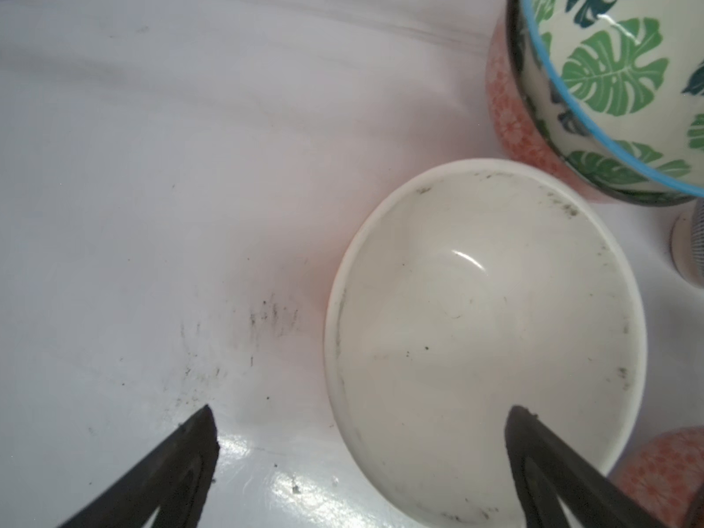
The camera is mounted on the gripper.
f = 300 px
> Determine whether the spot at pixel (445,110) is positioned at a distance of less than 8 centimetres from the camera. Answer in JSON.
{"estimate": false}
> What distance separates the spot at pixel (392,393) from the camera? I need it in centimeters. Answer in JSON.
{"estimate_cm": 14.6}
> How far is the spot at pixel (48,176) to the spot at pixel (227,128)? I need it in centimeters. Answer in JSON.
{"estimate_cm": 7.8}
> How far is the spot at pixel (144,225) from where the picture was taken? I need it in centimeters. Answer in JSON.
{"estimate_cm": 13.7}
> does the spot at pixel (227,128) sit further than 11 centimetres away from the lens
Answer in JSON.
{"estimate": true}
